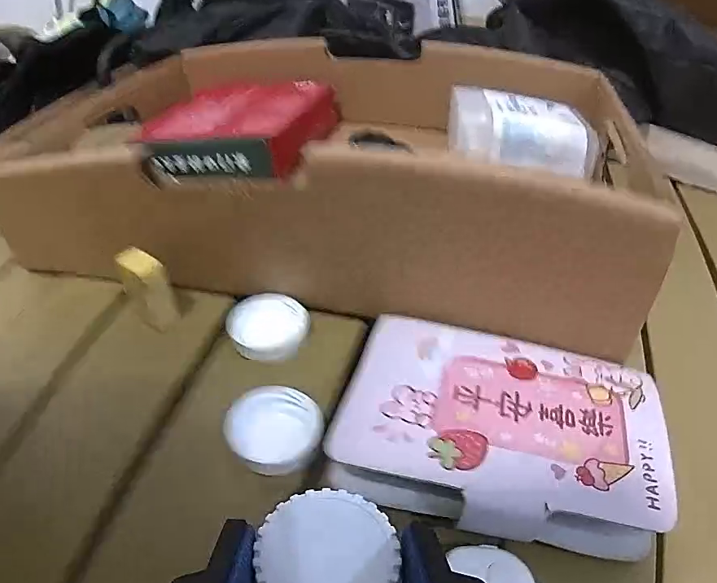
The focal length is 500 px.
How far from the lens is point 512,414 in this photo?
0.14m

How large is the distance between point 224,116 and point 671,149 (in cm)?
32.6

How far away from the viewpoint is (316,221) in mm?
173

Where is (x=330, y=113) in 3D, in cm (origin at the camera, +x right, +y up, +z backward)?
(-1.7, 12.4, -33.1)

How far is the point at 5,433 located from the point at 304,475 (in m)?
0.13

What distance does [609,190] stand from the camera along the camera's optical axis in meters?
0.14

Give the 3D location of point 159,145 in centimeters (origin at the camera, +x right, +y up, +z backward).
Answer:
(-11.7, 9.3, -27.8)

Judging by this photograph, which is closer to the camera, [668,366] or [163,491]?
[163,491]

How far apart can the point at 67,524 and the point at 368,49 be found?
0.48m

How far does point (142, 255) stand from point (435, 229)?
0.11 m

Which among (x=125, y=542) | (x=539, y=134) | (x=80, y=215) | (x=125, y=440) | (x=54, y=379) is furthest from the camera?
(x=539, y=134)

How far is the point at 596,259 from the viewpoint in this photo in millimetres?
148

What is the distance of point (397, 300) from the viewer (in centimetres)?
18.5

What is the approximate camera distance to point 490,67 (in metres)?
0.31

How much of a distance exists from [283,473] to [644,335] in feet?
0.55

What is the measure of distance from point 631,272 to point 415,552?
111 millimetres

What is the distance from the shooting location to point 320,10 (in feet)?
1.52

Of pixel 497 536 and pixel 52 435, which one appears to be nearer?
pixel 497 536

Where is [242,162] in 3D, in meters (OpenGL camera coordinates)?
(-0.064, 0.076, -0.275)

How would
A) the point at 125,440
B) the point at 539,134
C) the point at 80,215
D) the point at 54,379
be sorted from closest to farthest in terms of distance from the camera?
the point at 125,440 → the point at 54,379 → the point at 80,215 → the point at 539,134

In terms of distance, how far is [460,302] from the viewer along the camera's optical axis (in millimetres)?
176

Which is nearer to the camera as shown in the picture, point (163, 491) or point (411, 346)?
point (163, 491)

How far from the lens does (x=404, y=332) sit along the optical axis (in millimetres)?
173
